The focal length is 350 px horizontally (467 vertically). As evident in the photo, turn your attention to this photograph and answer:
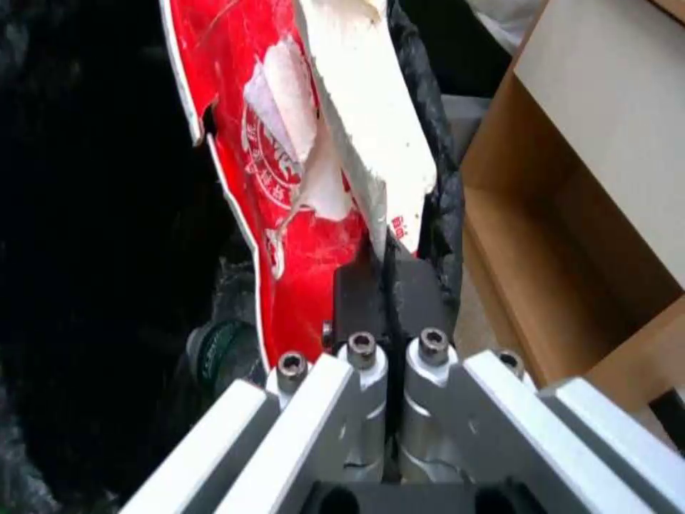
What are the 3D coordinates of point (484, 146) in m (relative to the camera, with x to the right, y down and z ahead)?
(0.285, -0.171, 0.702)

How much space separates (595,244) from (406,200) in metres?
0.830

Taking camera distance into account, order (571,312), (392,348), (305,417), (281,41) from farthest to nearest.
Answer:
(571,312)
(281,41)
(392,348)
(305,417)

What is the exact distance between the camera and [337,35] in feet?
0.393

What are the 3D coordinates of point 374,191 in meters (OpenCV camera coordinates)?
(0.010, -0.017, 0.116)

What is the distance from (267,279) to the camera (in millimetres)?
141

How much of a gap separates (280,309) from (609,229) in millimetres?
849

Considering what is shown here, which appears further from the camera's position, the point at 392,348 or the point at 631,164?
the point at 631,164

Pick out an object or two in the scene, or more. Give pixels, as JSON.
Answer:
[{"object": "small bottle", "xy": [221, 350]}]

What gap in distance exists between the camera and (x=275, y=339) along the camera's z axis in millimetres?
141

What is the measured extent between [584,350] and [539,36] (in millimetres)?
413

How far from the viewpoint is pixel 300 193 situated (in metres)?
0.128

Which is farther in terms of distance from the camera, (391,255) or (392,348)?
(391,255)

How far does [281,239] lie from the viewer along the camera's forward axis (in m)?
0.133

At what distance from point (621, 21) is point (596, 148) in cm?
12.0

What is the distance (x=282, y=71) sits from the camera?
0.399ft

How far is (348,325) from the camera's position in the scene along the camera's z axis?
0.102 m

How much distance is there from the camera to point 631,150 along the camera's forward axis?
17.12 inches
